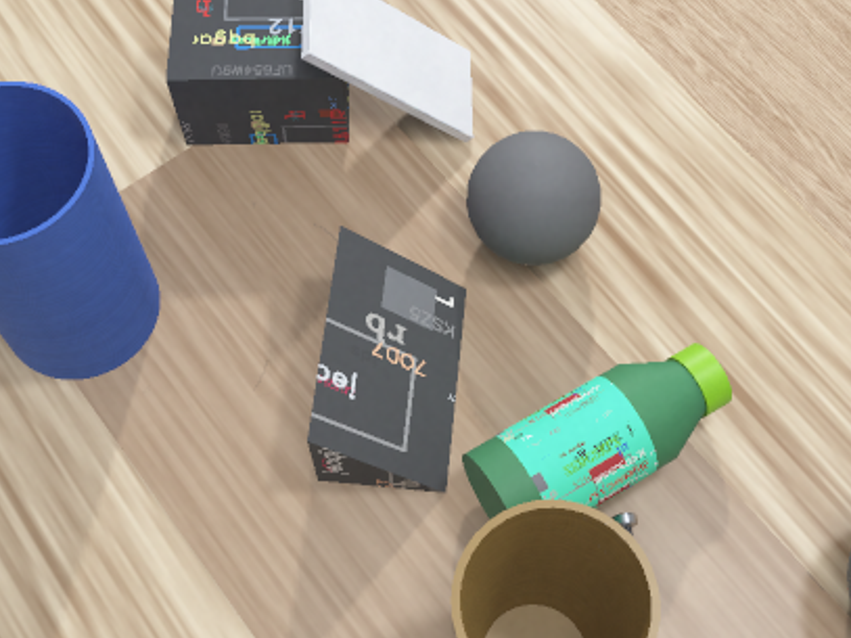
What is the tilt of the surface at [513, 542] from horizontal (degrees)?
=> 84
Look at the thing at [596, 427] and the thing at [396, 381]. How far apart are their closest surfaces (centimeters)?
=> 1.2
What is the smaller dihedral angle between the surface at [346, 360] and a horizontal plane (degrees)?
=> 43
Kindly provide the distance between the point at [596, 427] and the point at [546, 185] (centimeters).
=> 11.0
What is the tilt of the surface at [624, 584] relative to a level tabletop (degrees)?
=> 84
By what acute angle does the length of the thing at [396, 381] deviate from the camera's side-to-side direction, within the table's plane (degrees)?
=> 84
